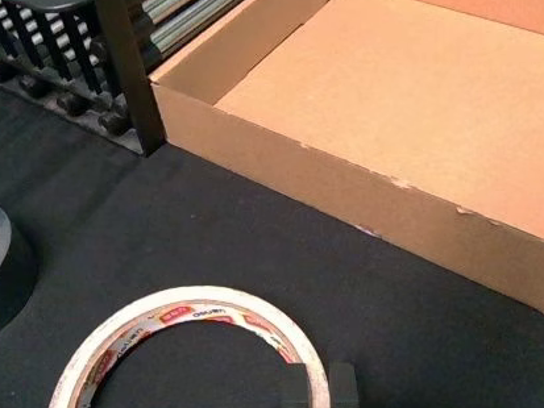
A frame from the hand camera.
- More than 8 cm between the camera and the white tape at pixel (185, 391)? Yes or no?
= yes
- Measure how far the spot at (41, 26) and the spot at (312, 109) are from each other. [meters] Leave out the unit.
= 0.139
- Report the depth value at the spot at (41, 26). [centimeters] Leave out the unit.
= 25.6
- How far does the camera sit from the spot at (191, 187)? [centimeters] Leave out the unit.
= 25.1
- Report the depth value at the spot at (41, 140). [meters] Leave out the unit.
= 0.284
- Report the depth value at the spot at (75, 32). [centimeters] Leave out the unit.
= 24.0
